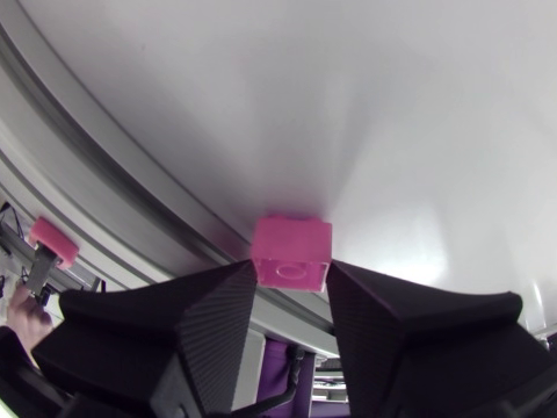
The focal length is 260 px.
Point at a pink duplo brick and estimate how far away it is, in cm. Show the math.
Position in the image: (291, 249)
Edge pixels: (251, 250), (331, 256)
Apparent size = √((331 - 251)² + (256 - 250)²) = 80 px
Physical size ≈ 2.9 cm
Distance from the camera = focal length · physical size / apparent size = 260 · 2.9 / 80 = 9.4 cm
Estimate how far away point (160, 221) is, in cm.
9.8
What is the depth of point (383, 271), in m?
0.145
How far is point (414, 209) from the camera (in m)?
0.104
